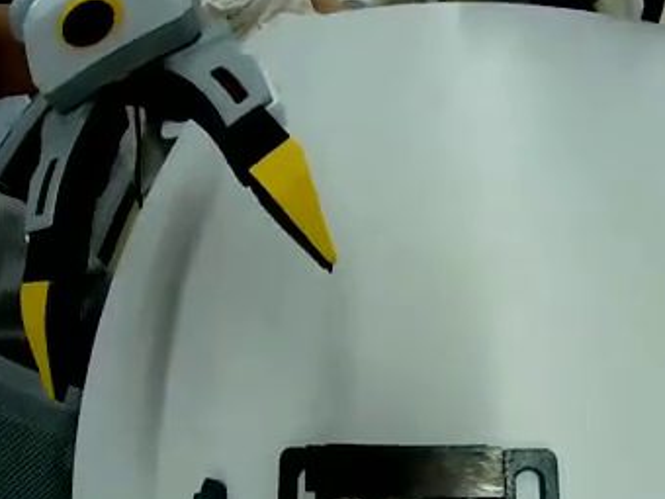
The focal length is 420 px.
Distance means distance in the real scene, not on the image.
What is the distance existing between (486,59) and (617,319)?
27.9cm

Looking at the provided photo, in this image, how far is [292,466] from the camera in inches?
7.37

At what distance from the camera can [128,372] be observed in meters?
0.26

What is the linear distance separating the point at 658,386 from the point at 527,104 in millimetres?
240

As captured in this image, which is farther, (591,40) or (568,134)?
(591,40)

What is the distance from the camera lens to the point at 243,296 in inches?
10.27

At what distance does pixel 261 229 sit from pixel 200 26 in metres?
0.15

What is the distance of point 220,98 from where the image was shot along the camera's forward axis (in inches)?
6.25

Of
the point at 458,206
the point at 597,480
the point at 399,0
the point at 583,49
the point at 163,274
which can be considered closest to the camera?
the point at 597,480

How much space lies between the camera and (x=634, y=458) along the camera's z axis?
14.2 cm

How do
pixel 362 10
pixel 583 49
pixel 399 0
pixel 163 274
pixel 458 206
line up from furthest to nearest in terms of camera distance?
1. pixel 399 0
2. pixel 362 10
3. pixel 583 49
4. pixel 163 274
5. pixel 458 206

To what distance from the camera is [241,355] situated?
238 mm

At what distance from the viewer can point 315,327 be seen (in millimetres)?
233

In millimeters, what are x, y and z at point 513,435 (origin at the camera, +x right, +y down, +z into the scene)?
(84, 88, 169)

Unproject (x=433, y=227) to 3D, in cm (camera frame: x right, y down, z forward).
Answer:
(6.1, -1.4, 25.0)

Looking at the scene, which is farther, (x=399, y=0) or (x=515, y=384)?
(x=399, y=0)

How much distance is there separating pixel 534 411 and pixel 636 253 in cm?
12.3

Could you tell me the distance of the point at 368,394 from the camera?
20.3 centimetres

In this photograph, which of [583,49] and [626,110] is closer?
[626,110]

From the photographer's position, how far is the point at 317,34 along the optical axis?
18.15 inches

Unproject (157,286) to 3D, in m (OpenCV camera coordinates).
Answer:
(-0.132, 0.021, 0.291)

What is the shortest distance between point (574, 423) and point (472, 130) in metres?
0.22
